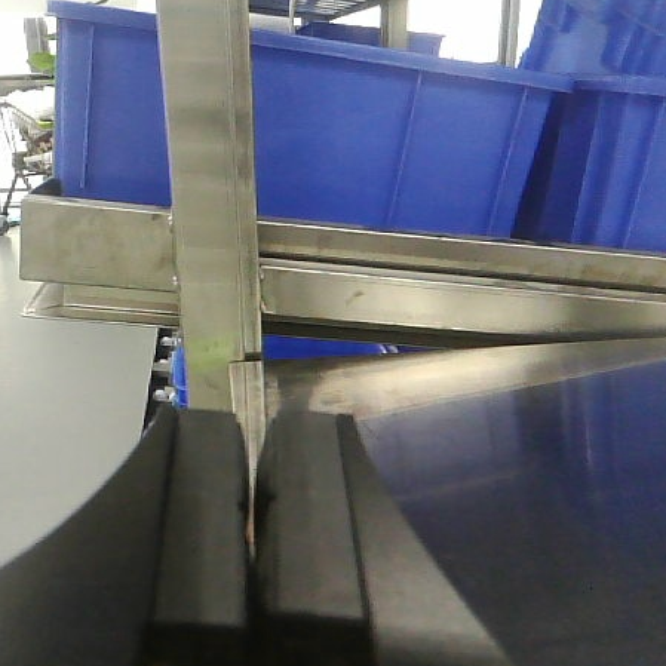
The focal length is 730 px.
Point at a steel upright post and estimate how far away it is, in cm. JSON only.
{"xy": [211, 199], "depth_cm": 52.9}
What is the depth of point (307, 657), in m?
0.071
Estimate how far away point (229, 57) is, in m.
0.504
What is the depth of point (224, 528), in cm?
8.5
